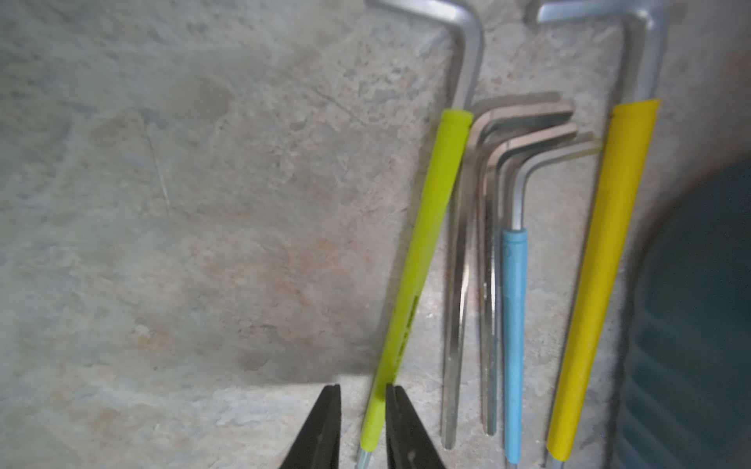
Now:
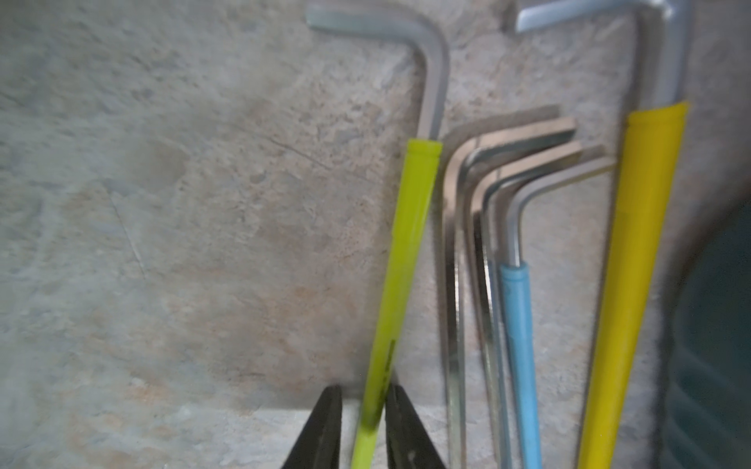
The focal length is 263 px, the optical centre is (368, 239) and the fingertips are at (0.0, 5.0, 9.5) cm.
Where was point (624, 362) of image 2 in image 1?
[594, 331]
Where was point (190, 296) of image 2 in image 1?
[213, 239]
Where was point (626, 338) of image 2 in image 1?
[597, 309]
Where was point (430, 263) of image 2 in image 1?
[444, 224]
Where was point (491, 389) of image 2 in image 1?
[484, 349]
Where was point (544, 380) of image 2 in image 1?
[528, 343]
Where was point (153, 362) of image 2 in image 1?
[163, 308]
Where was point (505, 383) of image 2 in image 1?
[497, 344]
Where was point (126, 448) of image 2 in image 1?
[117, 404]
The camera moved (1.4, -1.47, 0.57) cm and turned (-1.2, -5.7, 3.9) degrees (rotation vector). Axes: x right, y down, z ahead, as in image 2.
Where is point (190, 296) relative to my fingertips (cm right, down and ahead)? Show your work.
Match in image 1: (213, 239)
Lens distortion: small
With the camera's turn undone = (213, 239) rotated by (1.2, 5.7, -3.9) degrees = (247, 243)
Shift in x = 247 - 190 = 57 px
Pixels from centre = 247 - 368 = -121 px
Depth = (focal length · move right - pixels from centre · move ahead) / shift = (263 · 1.4 - (-121) · 0.57) / 57 = (368.2 - (-68.97)) / 57 = 437.17 / 57 = 7.7 cm
Right of the camera = (x - centre x) · depth / focal length = (190 - 368) · 7.7 / 263 = -5.2 cm
Down from the camera = (y - centre y) · depth / focal length = (296 - 239) · 7.7 / 263 = 1.7 cm
Offset = (right, down, depth) - fingertips = (-5.2, 1.7, 7.7) - (0.0, 5.0, 9.5) = (-5.2, -3.3, -1.8) cm
Between the fingers? no
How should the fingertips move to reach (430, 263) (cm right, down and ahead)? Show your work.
Match in image 1: (444, 224)
Lens distortion: small
With the camera's turn undone = (444, 224) rotated by (1.2, 5.7, -3.9) degrees = (472, 212)
Shift in y = 212 - 263 = -51 px
Pixels from centre = 212 - 239 = -27 px
Depth = (focal length · move down - pixels from centre · move ahead) / shift = (263 · (-1.47) - (-27) · 0.57) / (-51) = (-386.61 - (-15.39)) / (-51) = -371.22 / (-51) = 7.3 cm
Right of the camera = (x - centre x) · depth / focal length = (430 - 368) · 7.3 / 263 = 1.7 cm
Down from the camera = (y - centre y) · depth / focal length = (263 - 239) · 7.3 / 263 = 0.7 cm
Offset = (right, down, depth) - fingertips = (1.7, 0.7, 7.3) - (0.0, 5.0, 9.5) = (1.7, -4.3, -2.2) cm
Between the fingers? no
